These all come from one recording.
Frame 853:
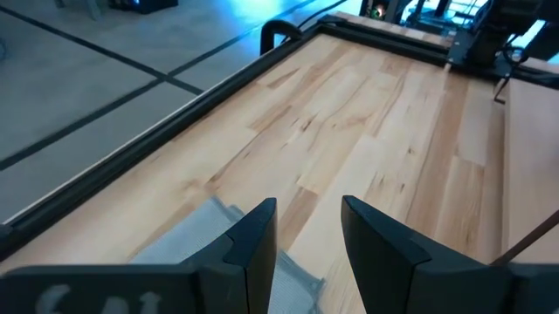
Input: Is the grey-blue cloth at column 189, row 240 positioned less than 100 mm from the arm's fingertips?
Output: Nope
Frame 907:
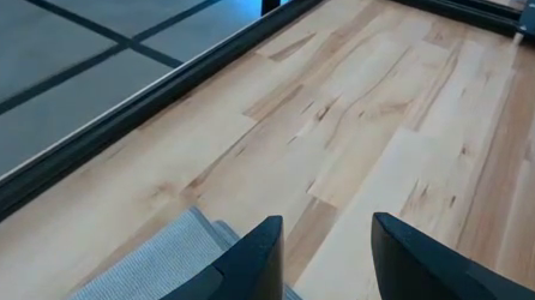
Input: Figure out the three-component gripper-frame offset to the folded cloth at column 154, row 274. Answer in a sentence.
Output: The fingertips need to go 105 mm to the left, 108 mm down and 129 mm forward.
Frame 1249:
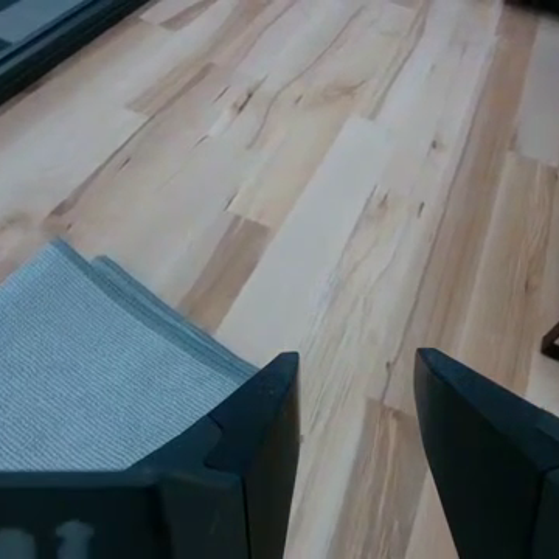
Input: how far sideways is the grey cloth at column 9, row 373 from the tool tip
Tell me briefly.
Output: Probably 150 mm to the left.
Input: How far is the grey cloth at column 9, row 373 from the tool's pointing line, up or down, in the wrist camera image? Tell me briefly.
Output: Target offset 63 mm down.
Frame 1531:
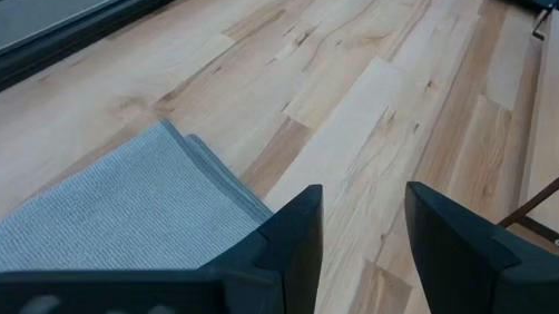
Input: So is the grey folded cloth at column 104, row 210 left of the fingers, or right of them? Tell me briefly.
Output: Left for the grey folded cloth at column 104, row 210.
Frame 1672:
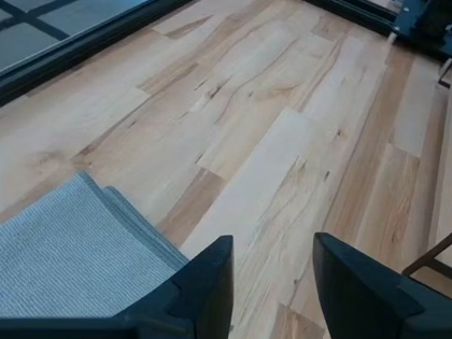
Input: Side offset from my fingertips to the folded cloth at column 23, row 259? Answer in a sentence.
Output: It comes to 156 mm to the left.
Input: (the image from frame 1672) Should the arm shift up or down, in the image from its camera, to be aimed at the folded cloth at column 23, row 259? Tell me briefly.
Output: Down, in the image.
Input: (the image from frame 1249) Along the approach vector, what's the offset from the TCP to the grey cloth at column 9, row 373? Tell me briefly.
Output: Approximately 108 mm.
